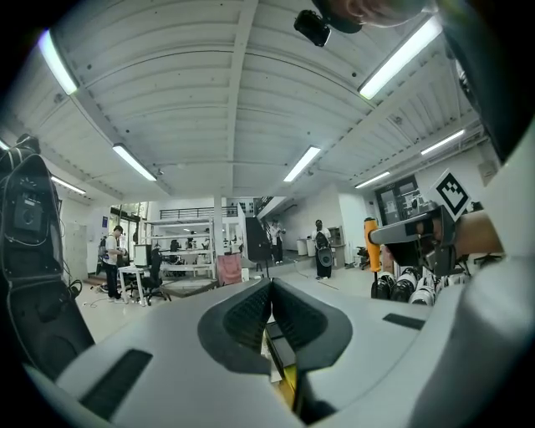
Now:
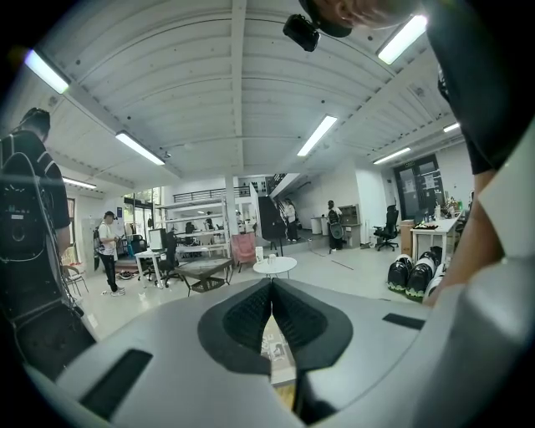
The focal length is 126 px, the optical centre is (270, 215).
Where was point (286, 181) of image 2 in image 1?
[273, 204]
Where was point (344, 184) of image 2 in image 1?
[328, 207]
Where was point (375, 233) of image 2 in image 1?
[359, 253]
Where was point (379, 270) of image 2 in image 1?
[363, 288]
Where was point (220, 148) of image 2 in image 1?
[211, 170]
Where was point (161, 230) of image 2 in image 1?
[147, 246]
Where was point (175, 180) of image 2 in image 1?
[163, 197]
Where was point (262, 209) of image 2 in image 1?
[249, 229]
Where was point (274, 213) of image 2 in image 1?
[261, 234]
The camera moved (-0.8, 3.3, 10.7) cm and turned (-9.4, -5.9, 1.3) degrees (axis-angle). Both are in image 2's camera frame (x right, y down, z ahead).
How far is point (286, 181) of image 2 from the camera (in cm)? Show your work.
Match in image 1: (273, 204)
Lens distortion: small
Corrected for the turn = (273, 204) rotated by (9.4, 5.9, -1.3) degrees = (286, 182)
Disparity in y = 182 − 181 = 1 px, too small to triangulate
Depth by eye ≈ 534.1 cm
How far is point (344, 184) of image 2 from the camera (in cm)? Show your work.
Match in image 1: (328, 207)
Lens distortion: too large to triangulate
Depth by eye ≈ 391.7 cm
